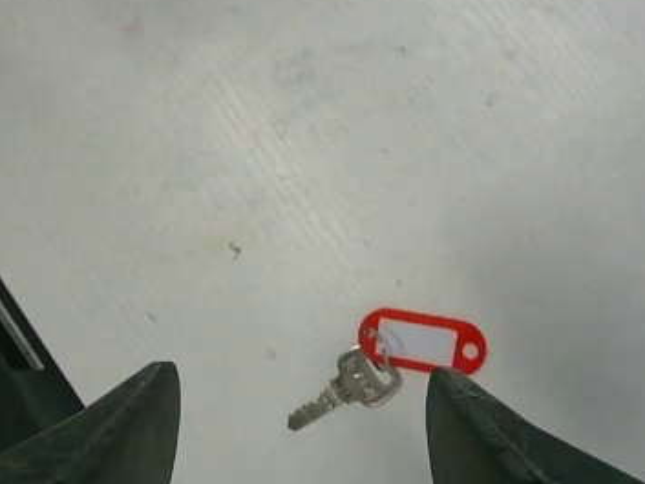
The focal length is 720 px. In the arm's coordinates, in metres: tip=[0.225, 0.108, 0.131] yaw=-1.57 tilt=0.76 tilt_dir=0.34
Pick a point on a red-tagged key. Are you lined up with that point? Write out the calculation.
Red-tagged key: at (419, 340)
Going straight down, the gripper lands at: (412, 286)
Gap right in the image ~ 0.003 m
Gap up in the image ~ -0.021 m
Image right, in the arm's axes = (cos(yaw), sin(yaw)) = (cos(-1.57), sin(-1.57)) = (0.001, -1.000)
Image up, in the arm's axes = (-sin(yaw), cos(yaw)) = (1.000, 0.001)
Move = gap right * image right + gap up * image up = 0.003 * (0.001, -1.000) + (-0.021) * (1.000, 0.001) = (-0.021, -0.003) m
Target = tip + move = (0.225, 0.108) + (-0.021, -0.003) = (0.204, 0.105) m
Distance to move = sqrt((-0.021)**2 + (-0.003)**2) = 0.021 m
Lined up (within 0.02 m)? 0.021 >= 0.02, so no
